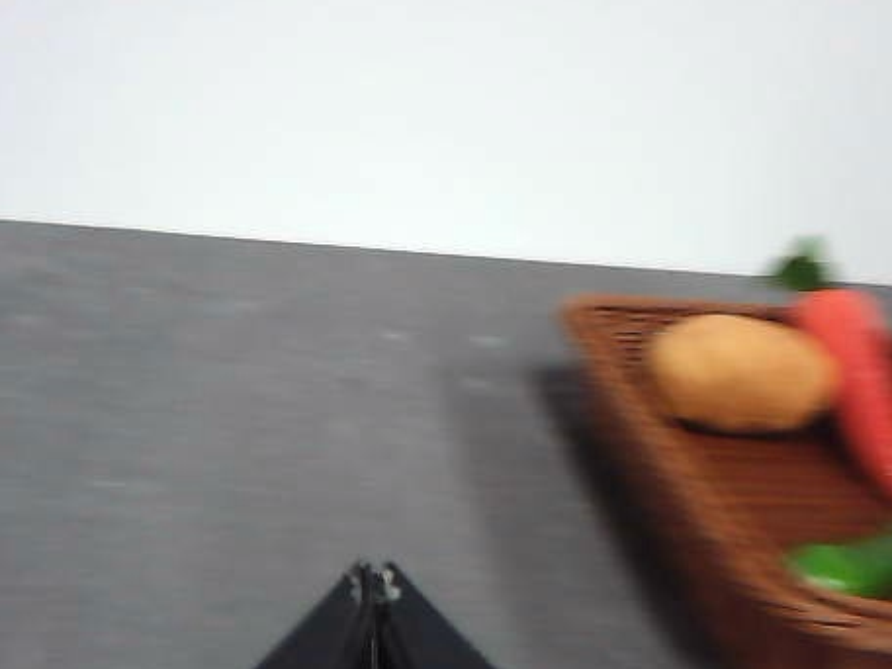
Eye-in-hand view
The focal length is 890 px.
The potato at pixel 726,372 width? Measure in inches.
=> Side to side, the width of the potato at pixel 726,372 is about 2.4 inches.
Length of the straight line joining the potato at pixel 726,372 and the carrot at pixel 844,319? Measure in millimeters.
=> Taking depth into account, the potato at pixel 726,372 and the carrot at pixel 844,319 are 83 millimeters apart.
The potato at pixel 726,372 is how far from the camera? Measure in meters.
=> Looking through the camera, the potato at pixel 726,372 is about 0.457 meters away.
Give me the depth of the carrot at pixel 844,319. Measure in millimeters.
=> In camera coordinates, the carrot at pixel 844,319 has a depth of 482 millimeters.
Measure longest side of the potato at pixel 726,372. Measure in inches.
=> The span of the potato at pixel 726,372 along its longest direction is 3.7 inches.
